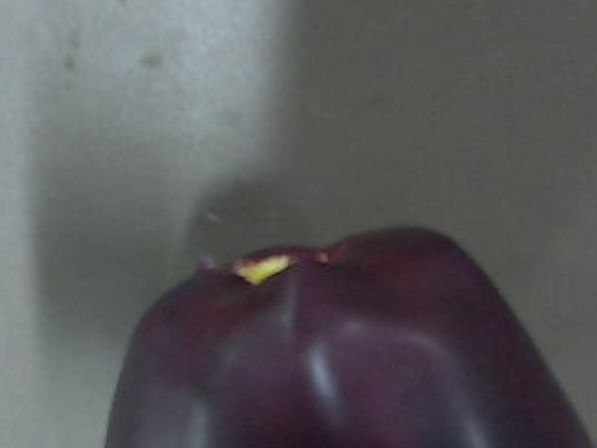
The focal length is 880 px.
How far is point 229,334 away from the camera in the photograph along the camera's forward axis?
0.15 metres

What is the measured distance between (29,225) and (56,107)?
0.02 m

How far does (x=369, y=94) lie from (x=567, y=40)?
1.43 inches

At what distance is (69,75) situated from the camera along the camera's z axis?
6.28 inches

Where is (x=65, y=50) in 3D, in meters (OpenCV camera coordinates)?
(-0.042, -0.031, 0.158)

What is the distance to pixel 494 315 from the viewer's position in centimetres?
16.6

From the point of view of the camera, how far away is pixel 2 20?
156mm

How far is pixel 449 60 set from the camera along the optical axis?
0.16 metres

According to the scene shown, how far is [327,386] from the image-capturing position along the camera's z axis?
0.478ft

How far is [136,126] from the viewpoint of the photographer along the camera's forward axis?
16.3cm

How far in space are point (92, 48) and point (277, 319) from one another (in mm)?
59

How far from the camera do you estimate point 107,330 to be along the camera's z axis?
0.582 ft

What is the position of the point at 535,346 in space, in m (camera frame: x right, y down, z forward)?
(0.046, 0.024, 0.174)

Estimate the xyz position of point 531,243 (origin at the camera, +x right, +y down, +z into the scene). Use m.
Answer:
(0.045, 0.004, 0.172)

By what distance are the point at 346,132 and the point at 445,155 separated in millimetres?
19

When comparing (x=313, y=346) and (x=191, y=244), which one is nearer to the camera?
(x=313, y=346)

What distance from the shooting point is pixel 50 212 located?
169 millimetres

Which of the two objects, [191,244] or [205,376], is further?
[191,244]
